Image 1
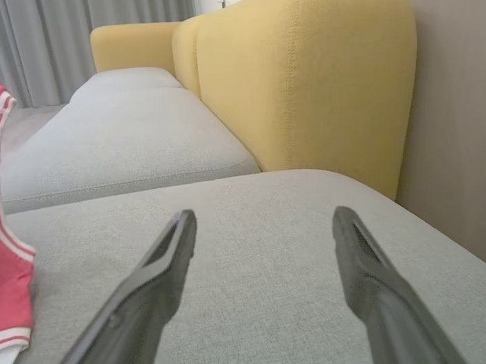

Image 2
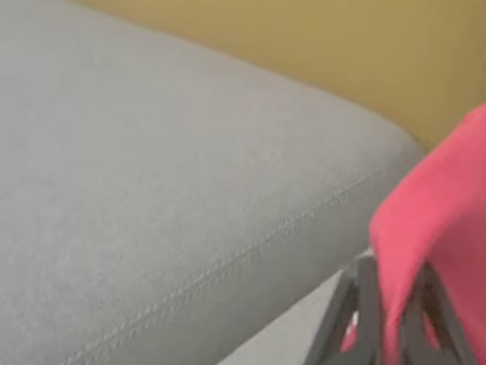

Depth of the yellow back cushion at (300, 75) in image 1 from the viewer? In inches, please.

24.5 inches

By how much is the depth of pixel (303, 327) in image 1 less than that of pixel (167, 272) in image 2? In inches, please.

8.0 inches

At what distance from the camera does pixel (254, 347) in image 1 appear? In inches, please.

9.5 inches

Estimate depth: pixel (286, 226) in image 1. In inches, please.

15.0 inches

